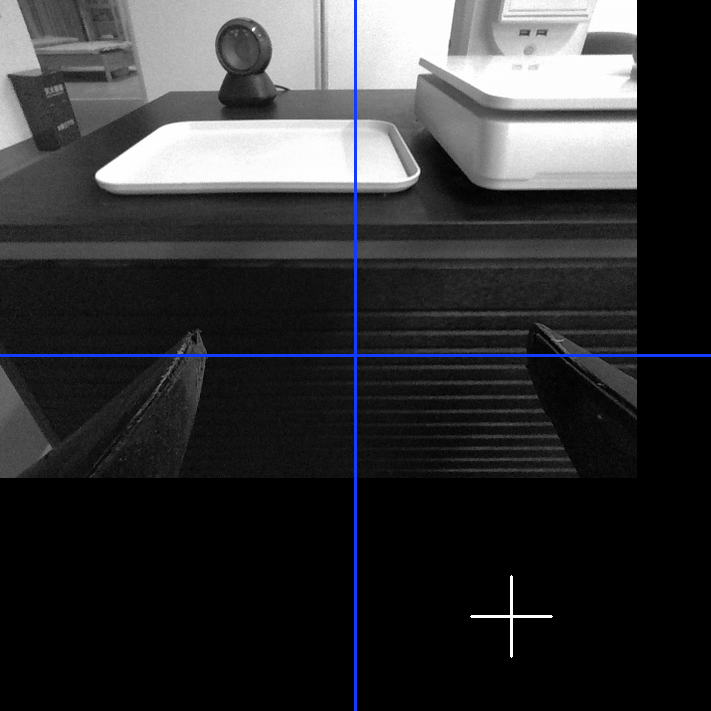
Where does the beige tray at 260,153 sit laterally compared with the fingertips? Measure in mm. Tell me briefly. Just about 84 millimetres to the left.
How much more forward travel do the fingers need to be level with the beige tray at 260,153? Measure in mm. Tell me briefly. The beige tray at 260,153: 385 millimetres.
